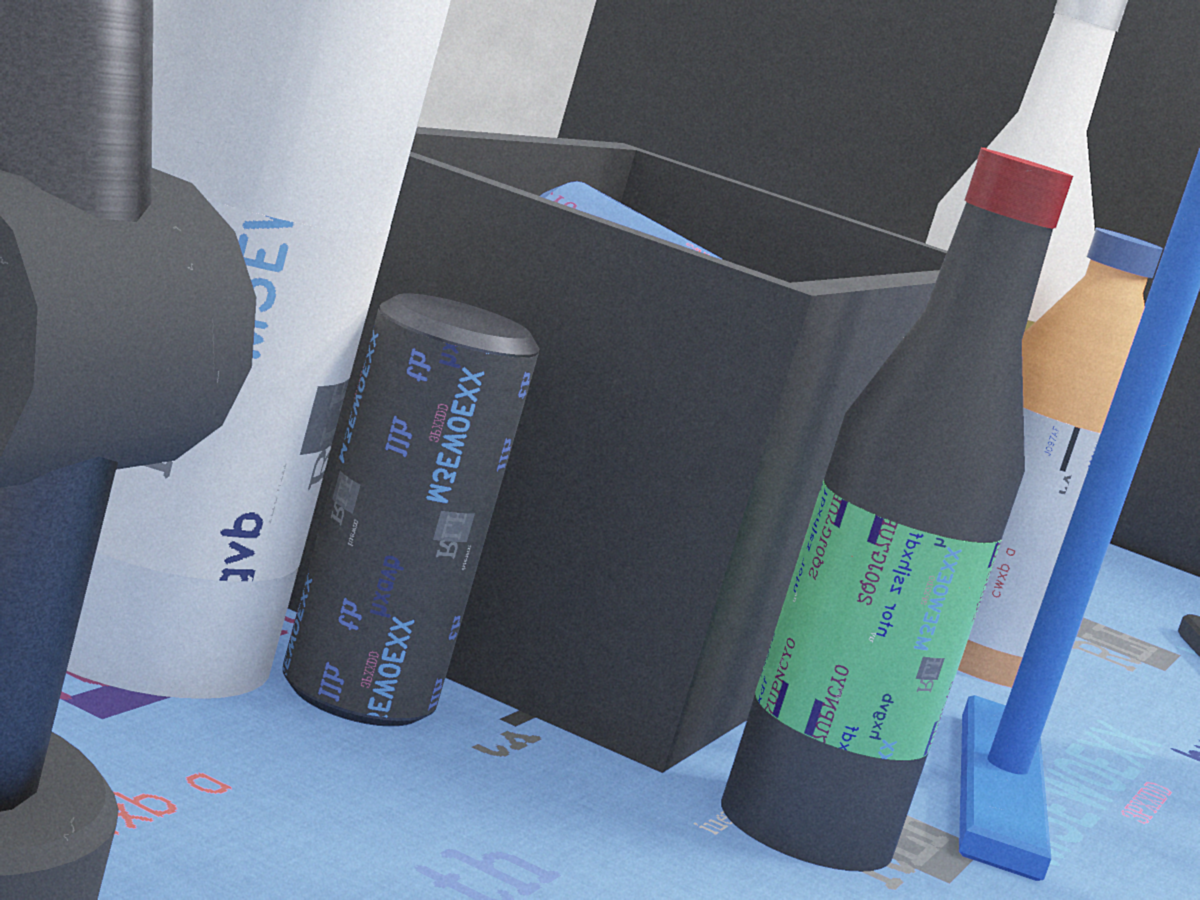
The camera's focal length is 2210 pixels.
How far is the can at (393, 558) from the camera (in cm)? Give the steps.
Actual span ≈ 13.9 cm
Endpoints: (347, 719), (466, 304)
Apparent span = √((466 - 347)² + (719 - 304)²) = 432 px
Depth = focal length × actual span / apparent span = 2210 × 13.9 / 432 = 71.1 cm
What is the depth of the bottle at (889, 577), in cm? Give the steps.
Actual span ≈ 23.2 cm
Endpoints: (796, 858), (1028, 160)
Apparent span = √((1028 - 796)² + (858 - 160)²) = 736 px
Depth = focal length × actual span / apparent span = 2210 × 23.2 / 736 = 69.7 cm
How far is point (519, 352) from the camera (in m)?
0.695
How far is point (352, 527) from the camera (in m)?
0.702
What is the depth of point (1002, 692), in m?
0.965
